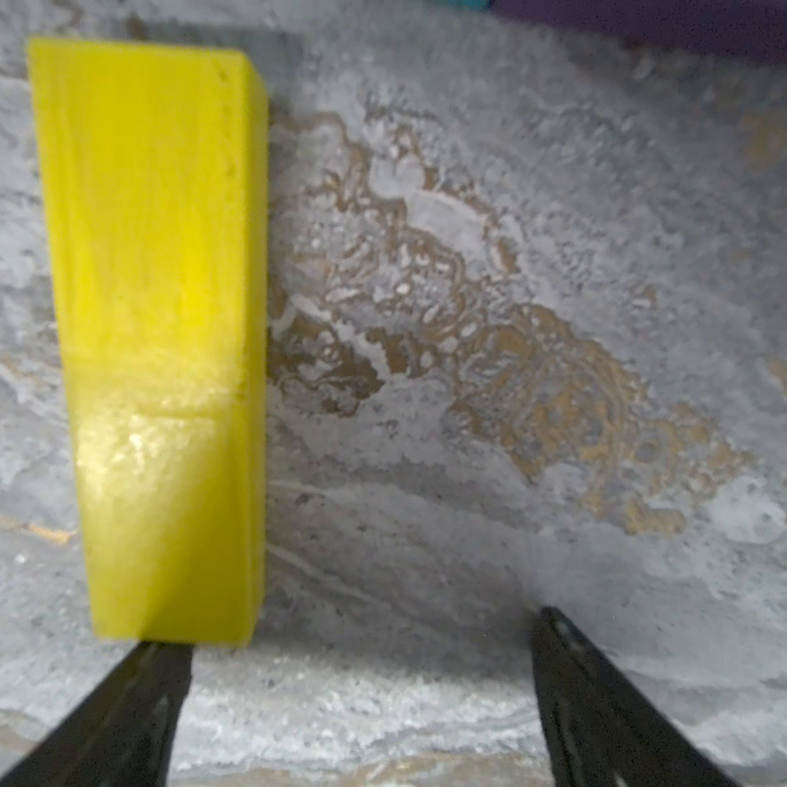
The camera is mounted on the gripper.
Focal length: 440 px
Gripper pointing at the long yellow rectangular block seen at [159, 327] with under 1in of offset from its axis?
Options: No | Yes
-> No
